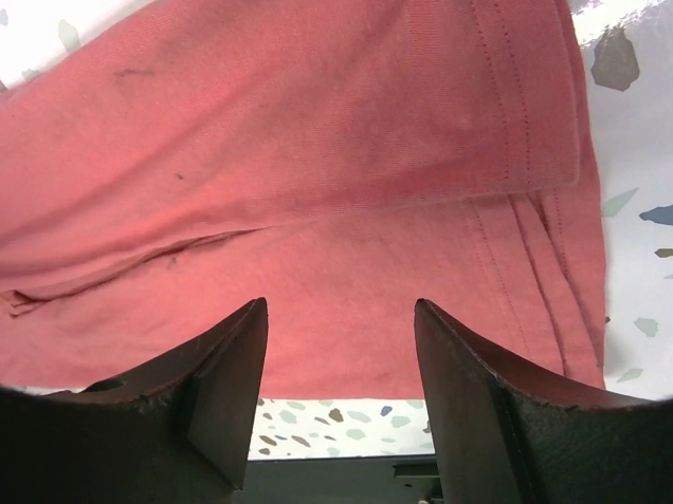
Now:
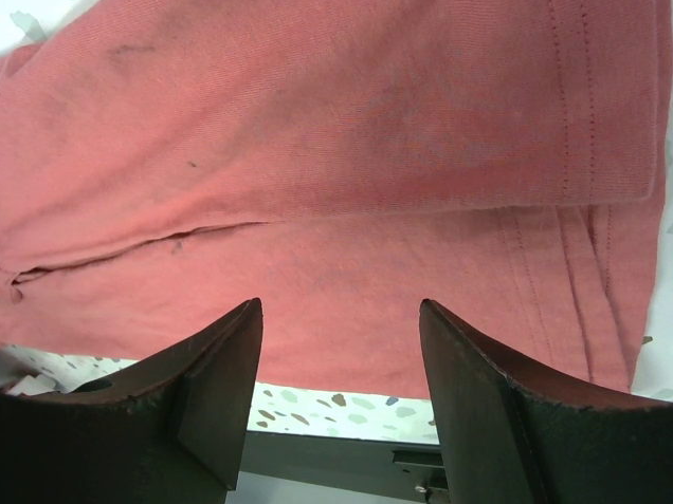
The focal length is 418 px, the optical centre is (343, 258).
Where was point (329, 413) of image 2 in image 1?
[328, 431]
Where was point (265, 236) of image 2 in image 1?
[254, 245]
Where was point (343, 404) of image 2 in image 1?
[340, 419]
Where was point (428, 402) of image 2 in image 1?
[421, 406]
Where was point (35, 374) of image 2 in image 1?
hidden
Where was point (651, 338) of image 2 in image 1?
[609, 318]
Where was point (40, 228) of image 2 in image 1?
[41, 254]
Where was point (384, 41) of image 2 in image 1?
[349, 61]
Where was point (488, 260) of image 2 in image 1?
[457, 253]
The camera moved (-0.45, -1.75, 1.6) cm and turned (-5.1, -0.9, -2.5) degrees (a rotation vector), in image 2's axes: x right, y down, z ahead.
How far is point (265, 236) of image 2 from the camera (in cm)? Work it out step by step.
Match in image 1: (254, 245)
Lens distortion: small
Without the rotation = (254, 245) rotated by (5.1, 0.9, 2.5) degrees = (262, 204)
Shift in y = 204 - 236 = -32 px
Pixels from centre = 204 - 258 = -54 px
Depth = (focal length * move down - pixels from centre * move ahead) / shift = (418 * (-1.75) - (-54) * 1.6) / (-32) = (-731.5 - (-86.4)) / (-32) = -645.1 / (-32) = 20.2 cm
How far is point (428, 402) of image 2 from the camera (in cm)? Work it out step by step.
Match in image 1: (421, 406)
Lens distortion: small
Without the rotation = (421, 406) rotated by (5.1, 0.9, 2.5) degrees = (420, 369)
Shift in y = 369 - 402 = -33 px
Pixels from centre = 369 - 258 = 111 px
Depth = (focal length * move down - pixels from centre * move ahead) / shift = (418 * (-1.75) - 111 * 1.6) / (-33) = (-731.5 - 177.6) / (-33) = -909.1 / (-33) = 27.5 cm
